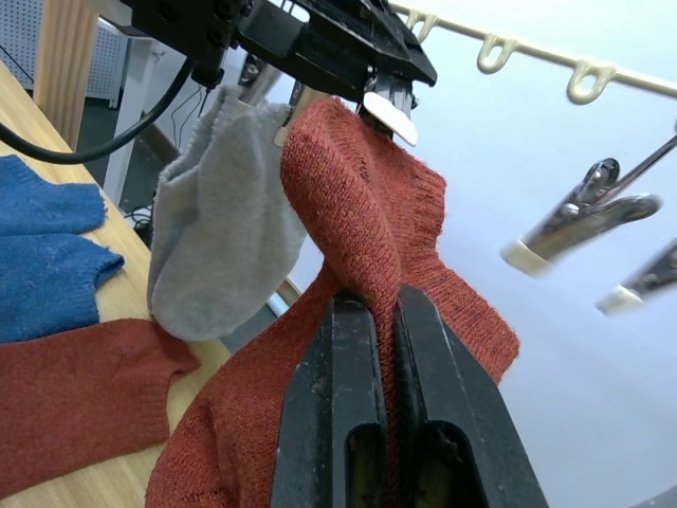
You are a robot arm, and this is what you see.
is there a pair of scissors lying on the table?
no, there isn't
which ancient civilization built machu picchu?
the inca
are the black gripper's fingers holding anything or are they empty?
they're closed around some reddish knitted fabric.
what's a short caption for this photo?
robot gripper hanging up laundry
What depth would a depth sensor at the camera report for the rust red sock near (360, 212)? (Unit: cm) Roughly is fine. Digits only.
9
